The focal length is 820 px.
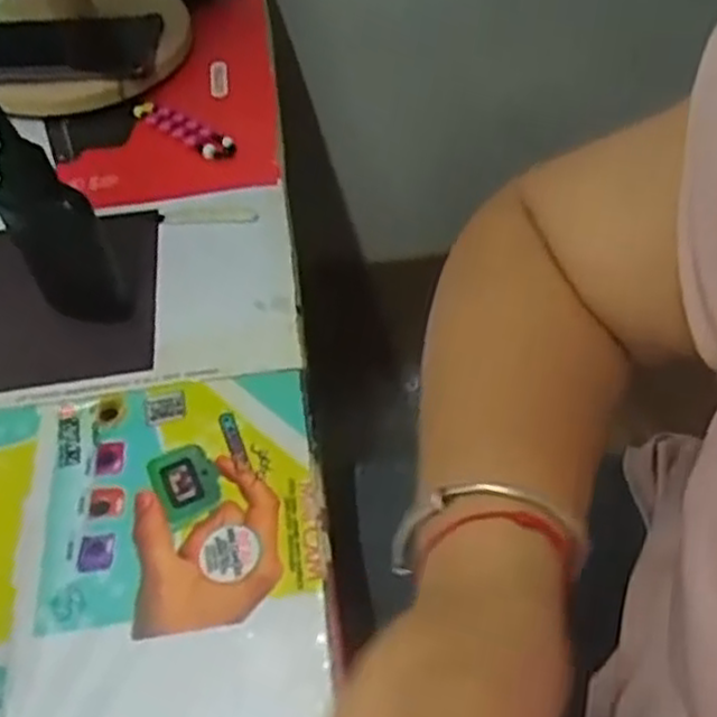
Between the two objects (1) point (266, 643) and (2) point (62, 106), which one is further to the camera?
(2) point (62, 106)

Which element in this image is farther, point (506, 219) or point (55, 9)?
point (55, 9)

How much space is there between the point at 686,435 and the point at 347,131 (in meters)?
0.564

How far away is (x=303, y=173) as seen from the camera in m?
0.996

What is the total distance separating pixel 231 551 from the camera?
1.296 feet

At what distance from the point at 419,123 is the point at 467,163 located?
0.083 metres

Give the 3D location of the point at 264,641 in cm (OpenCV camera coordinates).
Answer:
(-4.1, 12.5, 36.6)

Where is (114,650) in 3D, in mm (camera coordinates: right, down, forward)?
(-108, 130, 369)

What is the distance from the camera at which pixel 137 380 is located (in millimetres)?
462

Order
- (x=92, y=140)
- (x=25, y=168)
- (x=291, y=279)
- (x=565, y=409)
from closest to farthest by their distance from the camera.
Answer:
(x=565, y=409), (x=25, y=168), (x=291, y=279), (x=92, y=140)

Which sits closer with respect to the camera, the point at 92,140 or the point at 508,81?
the point at 92,140

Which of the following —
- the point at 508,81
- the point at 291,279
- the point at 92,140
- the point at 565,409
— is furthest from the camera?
the point at 508,81

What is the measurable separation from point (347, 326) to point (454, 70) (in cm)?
38.8

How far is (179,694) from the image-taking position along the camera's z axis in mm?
353

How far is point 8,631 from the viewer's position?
1.237 ft

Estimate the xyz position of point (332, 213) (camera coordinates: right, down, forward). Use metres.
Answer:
(-0.034, -0.186, 1.049)

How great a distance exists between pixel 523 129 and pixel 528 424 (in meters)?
0.611

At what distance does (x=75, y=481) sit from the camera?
0.425 metres

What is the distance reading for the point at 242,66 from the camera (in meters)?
0.635

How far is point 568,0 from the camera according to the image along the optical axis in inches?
24.47

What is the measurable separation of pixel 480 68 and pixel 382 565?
1.697ft

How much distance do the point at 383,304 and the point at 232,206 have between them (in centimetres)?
57.4

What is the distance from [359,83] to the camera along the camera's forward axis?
0.874 metres
